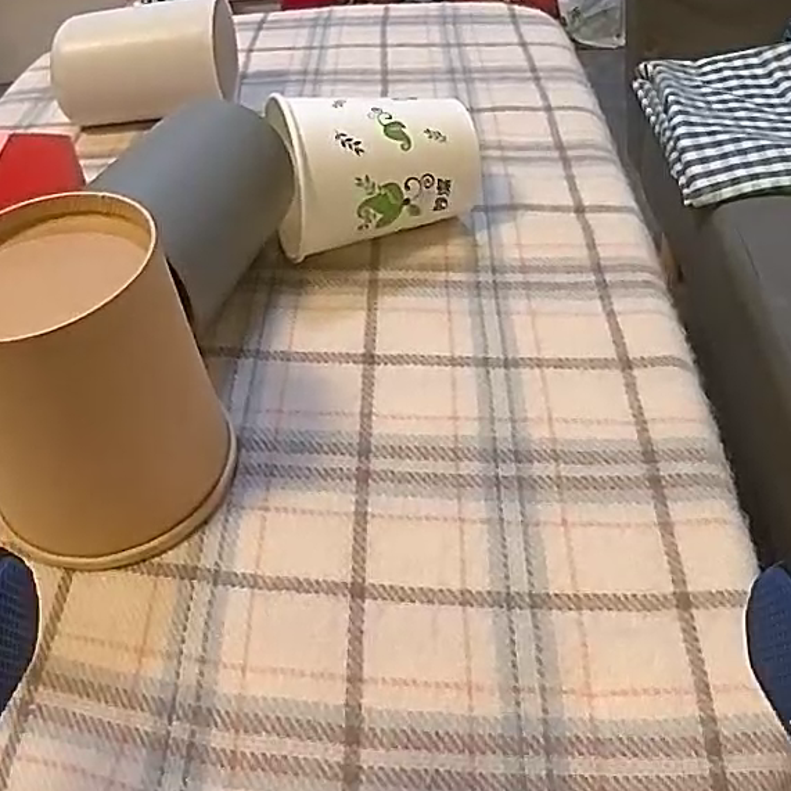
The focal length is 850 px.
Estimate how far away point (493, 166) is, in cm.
42.0
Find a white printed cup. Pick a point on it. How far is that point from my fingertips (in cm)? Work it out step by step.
Where the fingertips would meet: at (405, 548), depth ≈ 12.9 cm
White printed cup: at (377, 165), depth ≈ 33.5 cm
Forward = object depth - fingertip depth = 33.5 - 12.9 = 20.6 cm
Right of the fingertips ≈ -0.9 cm
Down from the fingertips ≈ -9.5 cm
Straight-line distance = √(forward² + right² + down²) = √(20.6² + (-0.9)² + (-9.5)²) = 22.7 cm
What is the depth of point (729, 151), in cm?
79.4
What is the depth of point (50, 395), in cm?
21.0
